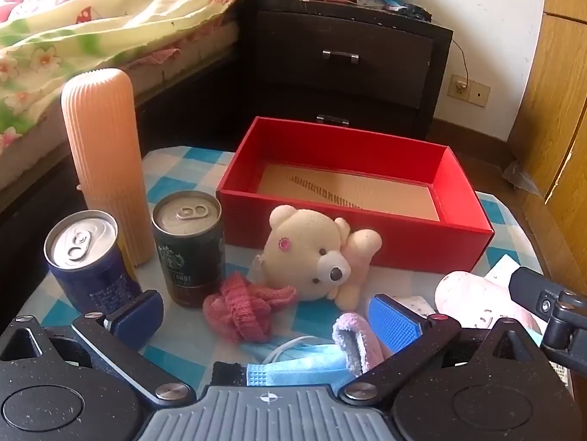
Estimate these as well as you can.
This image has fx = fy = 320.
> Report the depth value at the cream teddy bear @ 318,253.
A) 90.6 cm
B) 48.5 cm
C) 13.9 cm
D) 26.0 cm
D) 26.0 cm
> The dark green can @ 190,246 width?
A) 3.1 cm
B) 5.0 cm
B) 5.0 cm
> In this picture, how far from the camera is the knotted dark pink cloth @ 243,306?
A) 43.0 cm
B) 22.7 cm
B) 22.7 cm
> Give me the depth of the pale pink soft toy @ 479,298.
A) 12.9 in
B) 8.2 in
B) 8.2 in
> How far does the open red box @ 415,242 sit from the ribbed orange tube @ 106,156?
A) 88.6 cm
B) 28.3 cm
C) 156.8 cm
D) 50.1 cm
B) 28.3 cm
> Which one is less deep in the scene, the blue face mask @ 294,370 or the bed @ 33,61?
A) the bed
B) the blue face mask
B) the blue face mask
